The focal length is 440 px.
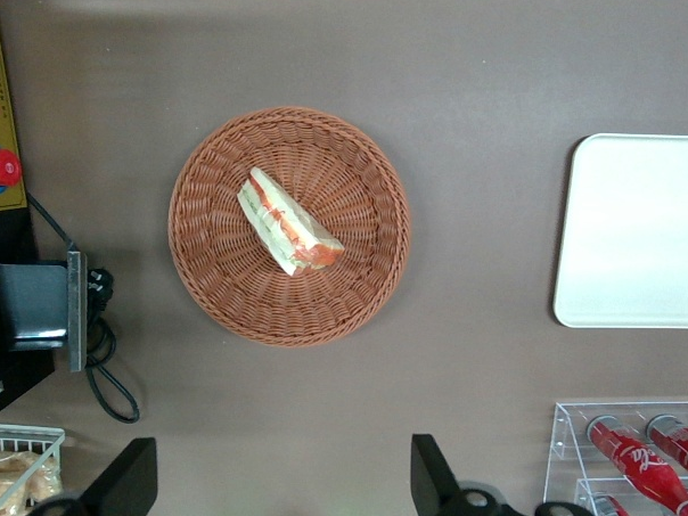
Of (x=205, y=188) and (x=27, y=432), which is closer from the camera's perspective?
(x=205, y=188)

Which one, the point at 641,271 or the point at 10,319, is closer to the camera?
the point at 10,319

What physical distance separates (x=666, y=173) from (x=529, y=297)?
9.52 inches

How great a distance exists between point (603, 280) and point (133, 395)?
0.689m

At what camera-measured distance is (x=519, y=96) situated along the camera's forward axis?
1.848 feet

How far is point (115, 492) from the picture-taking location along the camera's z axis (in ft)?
0.372

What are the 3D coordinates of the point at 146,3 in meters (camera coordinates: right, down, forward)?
(-0.237, -0.304, 0.534)

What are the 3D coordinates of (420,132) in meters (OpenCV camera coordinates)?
(0.099, -0.161, 0.570)

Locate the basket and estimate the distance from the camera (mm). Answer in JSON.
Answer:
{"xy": [210, 284], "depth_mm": 566}

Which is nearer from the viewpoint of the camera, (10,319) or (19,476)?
(10,319)

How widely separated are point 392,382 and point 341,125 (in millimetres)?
365

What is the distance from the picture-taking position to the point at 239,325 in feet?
1.851

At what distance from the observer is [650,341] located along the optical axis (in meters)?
0.635

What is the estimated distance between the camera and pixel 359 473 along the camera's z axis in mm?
671

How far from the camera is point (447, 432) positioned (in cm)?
65.9

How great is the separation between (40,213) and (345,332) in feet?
1.403

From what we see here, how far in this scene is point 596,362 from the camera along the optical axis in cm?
64.1

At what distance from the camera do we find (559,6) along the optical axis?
0.543 meters
